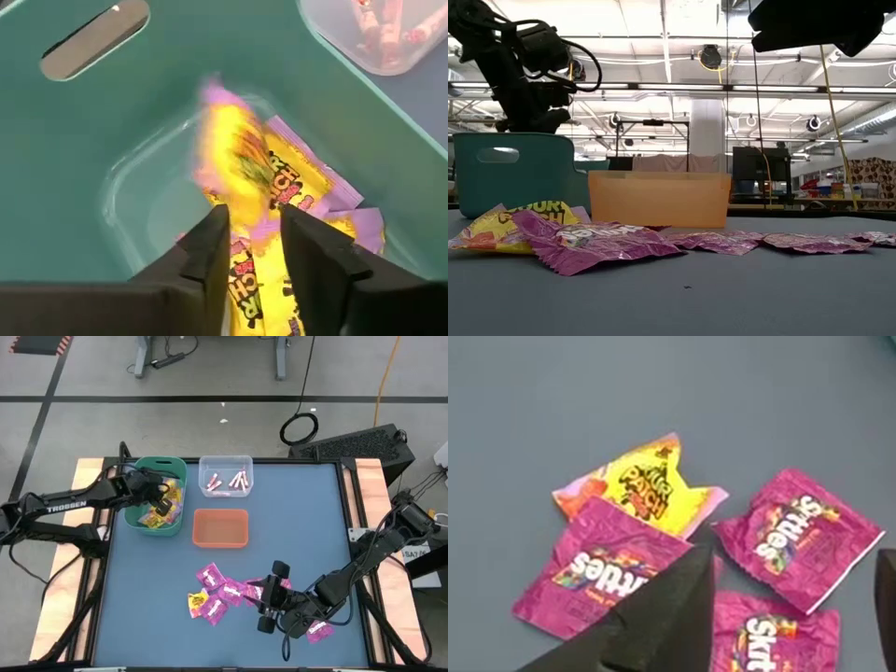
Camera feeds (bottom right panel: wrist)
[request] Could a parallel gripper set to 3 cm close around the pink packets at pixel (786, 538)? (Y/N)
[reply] N
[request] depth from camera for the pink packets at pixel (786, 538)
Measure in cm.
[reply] 29.2 cm
